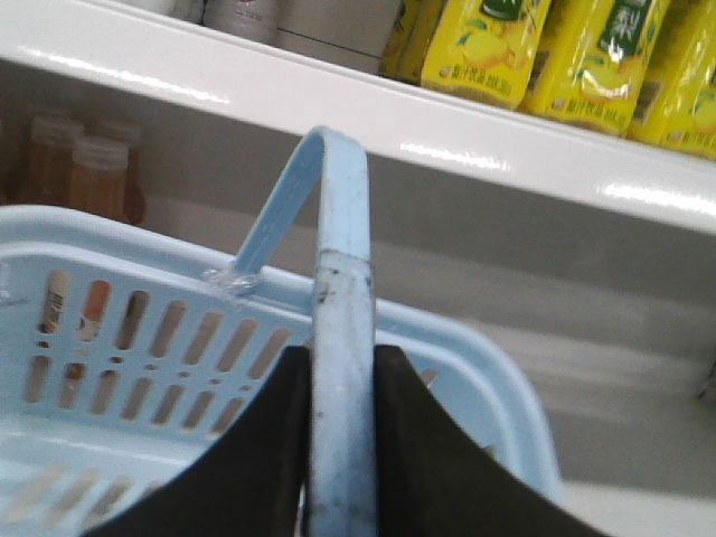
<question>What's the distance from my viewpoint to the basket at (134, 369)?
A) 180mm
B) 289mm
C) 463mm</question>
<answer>B) 289mm</answer>
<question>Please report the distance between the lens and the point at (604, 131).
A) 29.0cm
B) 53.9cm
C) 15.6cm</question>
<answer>A) 29.0cm</answer>
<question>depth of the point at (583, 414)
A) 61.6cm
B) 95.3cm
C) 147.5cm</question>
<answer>A) 61.6cm</answer>
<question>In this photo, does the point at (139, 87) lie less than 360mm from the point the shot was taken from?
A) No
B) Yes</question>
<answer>B) Yes</answer>
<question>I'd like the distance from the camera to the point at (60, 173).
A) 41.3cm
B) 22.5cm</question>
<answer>A) 41.3cm</answer>
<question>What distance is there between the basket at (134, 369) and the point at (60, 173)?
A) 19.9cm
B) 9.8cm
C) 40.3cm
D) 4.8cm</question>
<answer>A) 19.9cm</answer>
